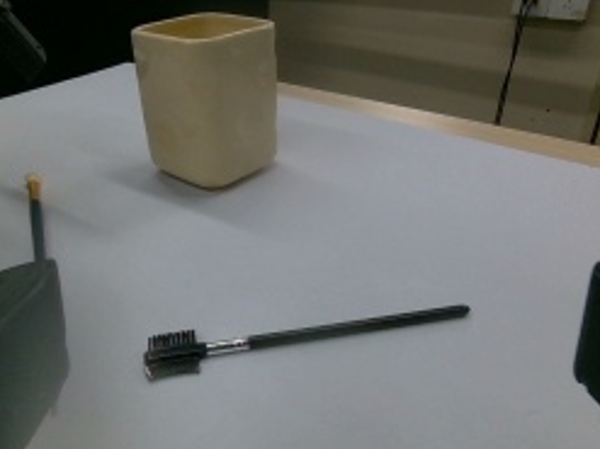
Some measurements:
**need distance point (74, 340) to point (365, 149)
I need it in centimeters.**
About 29.0 centimeters.

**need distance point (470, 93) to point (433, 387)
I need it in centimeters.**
About 141.2 centimeters.

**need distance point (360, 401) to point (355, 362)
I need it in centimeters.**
About 2.3 centimeters.

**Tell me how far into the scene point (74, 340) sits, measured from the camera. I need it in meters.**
About 0.256 meters.

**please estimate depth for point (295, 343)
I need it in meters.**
About 0.255 meters.

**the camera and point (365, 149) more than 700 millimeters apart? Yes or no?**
No.

